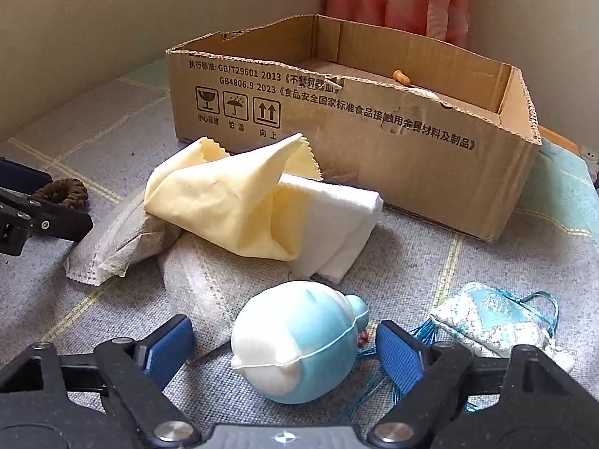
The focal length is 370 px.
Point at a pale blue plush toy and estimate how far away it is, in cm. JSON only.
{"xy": [296, 335], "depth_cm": 10.9}
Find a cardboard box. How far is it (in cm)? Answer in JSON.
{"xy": [446, 147], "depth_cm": 18.7}
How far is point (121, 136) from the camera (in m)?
0.292
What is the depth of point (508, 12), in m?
0.835
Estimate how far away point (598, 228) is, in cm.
23.8
